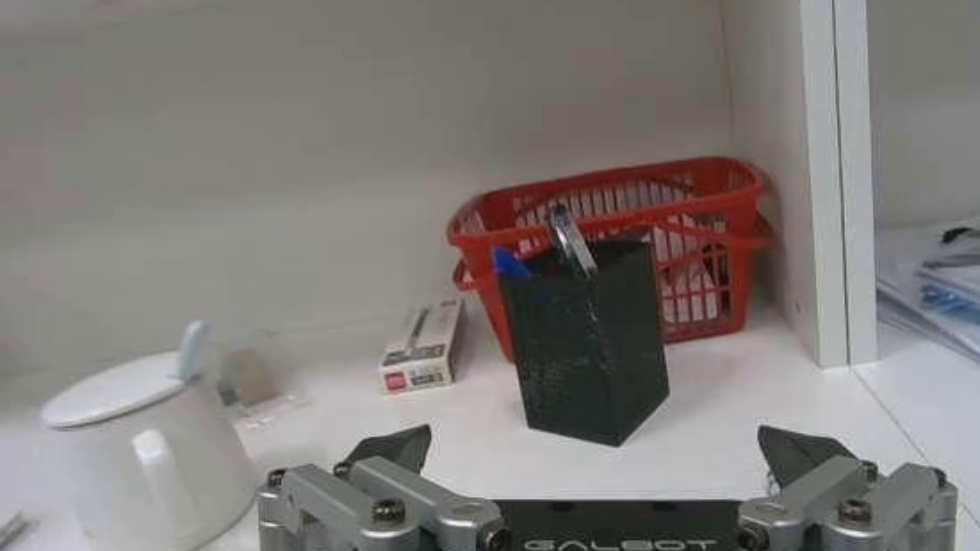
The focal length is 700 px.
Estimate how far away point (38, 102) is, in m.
0.67
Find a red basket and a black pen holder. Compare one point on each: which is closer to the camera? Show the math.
Red basket: pixel (686, 230), depth ≈ 49.6 cm
Black pen holder: pixel (581, 337), depth ≈ 41.0 cm
Depths: 41.0 < 49.6
Closer to the camera: black pen holder
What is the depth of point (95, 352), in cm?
75.1
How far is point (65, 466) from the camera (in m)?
0.37
